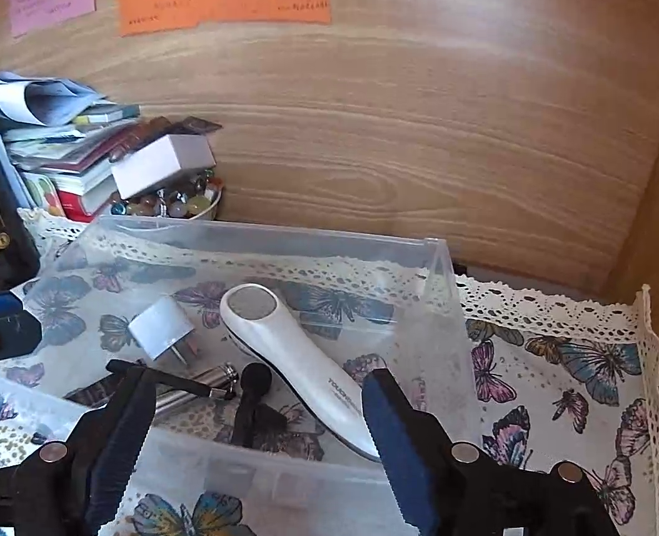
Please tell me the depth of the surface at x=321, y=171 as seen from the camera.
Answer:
13.8 inches
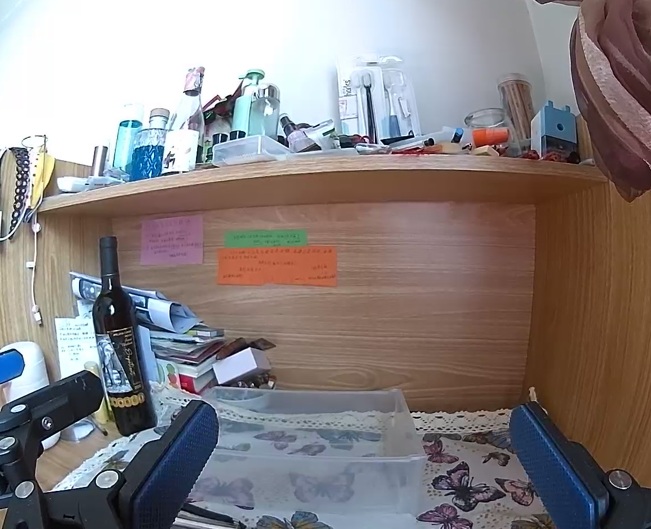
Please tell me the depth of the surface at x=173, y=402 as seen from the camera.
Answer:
18.5 inches
